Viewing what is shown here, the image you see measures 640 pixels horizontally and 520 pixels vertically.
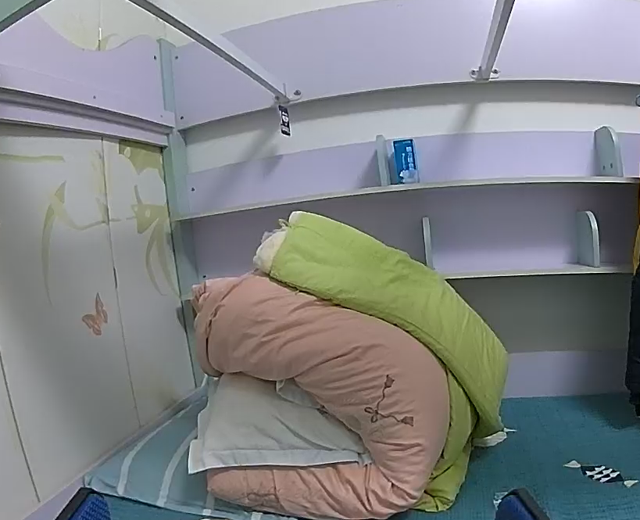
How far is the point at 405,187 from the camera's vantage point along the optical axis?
123.3cm

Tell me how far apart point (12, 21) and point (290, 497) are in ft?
3.120

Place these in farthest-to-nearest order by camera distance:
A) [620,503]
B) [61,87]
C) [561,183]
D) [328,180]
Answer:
[328,180]
[561,183]
[61,87]
[620,503]

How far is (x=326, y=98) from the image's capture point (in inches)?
56.02

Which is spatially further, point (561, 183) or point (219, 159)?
point (219, 159)

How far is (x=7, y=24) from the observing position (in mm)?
554

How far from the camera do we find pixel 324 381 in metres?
0.864

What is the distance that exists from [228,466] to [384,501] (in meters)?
0.304

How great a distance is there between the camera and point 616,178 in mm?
1100

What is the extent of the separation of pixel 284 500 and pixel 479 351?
0.515 meters

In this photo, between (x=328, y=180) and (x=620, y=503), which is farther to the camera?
(x=328, y=180)

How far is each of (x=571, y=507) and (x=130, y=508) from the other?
922 millimetres

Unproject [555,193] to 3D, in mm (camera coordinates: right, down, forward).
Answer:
(657, -213, 1241)

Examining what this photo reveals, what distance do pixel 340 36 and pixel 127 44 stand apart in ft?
2.064

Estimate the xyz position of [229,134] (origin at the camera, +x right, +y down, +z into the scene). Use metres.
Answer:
(-0.283, -0.410, 1.501)

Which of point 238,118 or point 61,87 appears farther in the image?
point 238,118

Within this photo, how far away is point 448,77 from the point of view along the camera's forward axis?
1.305 meters

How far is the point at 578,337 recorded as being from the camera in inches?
50.41

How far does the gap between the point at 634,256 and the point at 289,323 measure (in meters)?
0.832

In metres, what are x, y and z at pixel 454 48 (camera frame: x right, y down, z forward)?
(0.391, -0.640, 1.291)

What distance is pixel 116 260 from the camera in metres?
1.184

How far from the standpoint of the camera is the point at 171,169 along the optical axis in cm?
147.8

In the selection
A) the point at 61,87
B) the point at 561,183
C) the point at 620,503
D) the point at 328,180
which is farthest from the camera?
the point at 328,180
